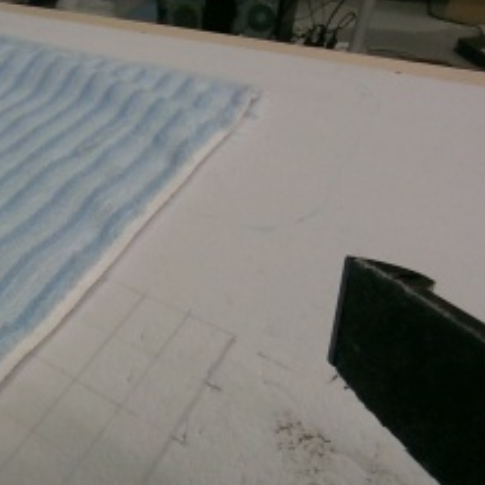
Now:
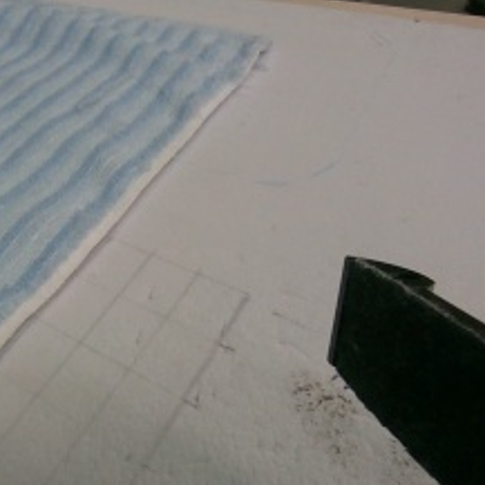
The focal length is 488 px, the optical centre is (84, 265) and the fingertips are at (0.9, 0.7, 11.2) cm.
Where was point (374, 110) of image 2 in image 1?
[357, 159]
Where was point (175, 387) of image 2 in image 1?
[164, 424]
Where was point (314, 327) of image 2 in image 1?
[295, 368]
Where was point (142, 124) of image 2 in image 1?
[138, 169]
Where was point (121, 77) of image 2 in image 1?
[119, 122]
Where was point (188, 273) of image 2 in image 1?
[179, 314]
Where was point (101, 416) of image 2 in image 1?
[93, 451]
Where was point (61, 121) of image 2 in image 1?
[61, 164]
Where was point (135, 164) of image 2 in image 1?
[130, 207]
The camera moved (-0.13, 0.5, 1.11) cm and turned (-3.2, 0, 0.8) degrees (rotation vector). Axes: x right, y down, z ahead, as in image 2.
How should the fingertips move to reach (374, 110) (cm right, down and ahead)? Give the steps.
In image 1: (357, 159)
Lens distortion: small
Corrected for the turn = (357, 159) rotated by (3.2, 0, -0.8) degrees = (359, 126)
Shift in y = 126 - 110 = 16 px
Pixels from centre = 126 - 265 = -139 px
Depth = (focal length · move down - pixels from centre · move ahead) / shift = (488 · 0.5 - (-139) · 1.11) / 16 = (244 - (-154.29)) / 16 = 398.29 / 16 = 24.9 cm
Right of the camera ≈ 15.0 cm
Down from the camera ≈ -8.0 cm
From the fingertips = (right, down, depth) - fingertips = (15.0, -8.0, 24.9) - (0.9, 0.7, 11.2) = (14.1, -8.7, 13.7) cm
Between the fingers? no
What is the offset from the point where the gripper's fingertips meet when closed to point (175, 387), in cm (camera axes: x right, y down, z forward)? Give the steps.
In image 1: (164, 424)
Lens distortion: small
Corrected for the turn = (164, 424) rotated by (3.2, 0, -0.8) degrees = (165, 393)
Shift in x = 165 - 175 = -10 px
Pixels from centre = 165 - 84 = 81 px
Depth = (focal length · move right - pixels from centre · move ahead) / shift = (488 · (-0.13) - 81 · 1.11) / (-10) = (-63.44 - 89.91) / (-10) = -153.35 / (-10) = 15.3 cm
Right of the camera = (x - centre x) · depth / focal length = (175 - 84) · 15.3 / 488 = 2.9 cm
Down from the camera = (y - centre y) · depth / focal length = (387 - 265) · 15.3 / 488 = 3.8 cm
From the fingertips = (right, down, depth) - fingertips = (2.9, 3.8, 15.3) - (0.9, 0.7, 11.2) = (2.0, 3.1, 4.1) cm
Between the fingers? no
